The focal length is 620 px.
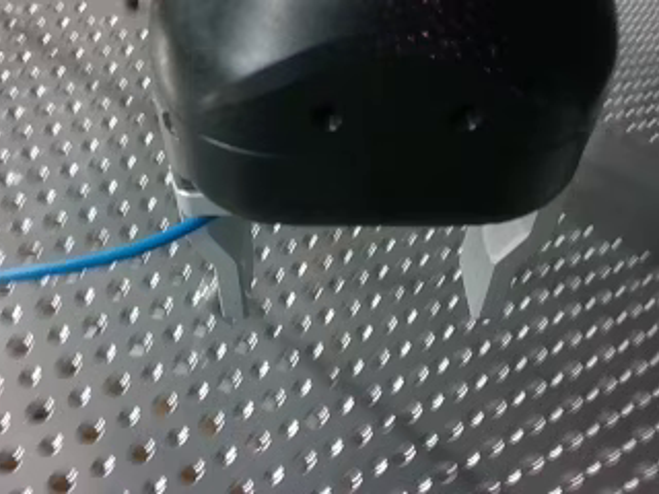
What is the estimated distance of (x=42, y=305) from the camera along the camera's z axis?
25.2 centimetres

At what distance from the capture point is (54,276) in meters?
0.26

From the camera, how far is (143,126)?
33.1cm

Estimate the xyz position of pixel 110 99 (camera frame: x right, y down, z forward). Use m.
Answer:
(-0.118, -0.079, 0.336)

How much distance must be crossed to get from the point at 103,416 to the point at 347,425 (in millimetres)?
98

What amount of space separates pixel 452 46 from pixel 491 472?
0.24m

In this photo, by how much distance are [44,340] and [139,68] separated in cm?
18.2

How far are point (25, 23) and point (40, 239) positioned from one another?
155 millimetres

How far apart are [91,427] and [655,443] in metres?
0.26

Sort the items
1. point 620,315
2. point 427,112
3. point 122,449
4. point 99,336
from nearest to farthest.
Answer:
point 427,112 < point 122,449 < point 99,336 < point 620,315

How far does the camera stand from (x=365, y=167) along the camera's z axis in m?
0.09

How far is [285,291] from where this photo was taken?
11.60 inches

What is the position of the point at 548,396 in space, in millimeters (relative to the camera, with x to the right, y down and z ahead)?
(107, 73, 308)

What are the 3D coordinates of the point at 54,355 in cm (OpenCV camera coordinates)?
(-10.7, 4.2, 24.1)

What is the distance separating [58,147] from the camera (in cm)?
30.7

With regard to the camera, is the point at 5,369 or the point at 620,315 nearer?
the point at 5,369

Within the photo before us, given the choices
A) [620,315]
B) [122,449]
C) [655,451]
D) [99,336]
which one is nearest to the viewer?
[122,449]

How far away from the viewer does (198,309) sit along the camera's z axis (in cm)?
27.3

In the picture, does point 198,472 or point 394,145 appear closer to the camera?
point 394,145

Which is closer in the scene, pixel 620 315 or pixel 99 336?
pixel 99 336

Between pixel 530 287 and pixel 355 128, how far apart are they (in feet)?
0.95

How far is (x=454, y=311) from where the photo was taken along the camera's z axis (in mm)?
321

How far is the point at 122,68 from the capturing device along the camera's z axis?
353mm
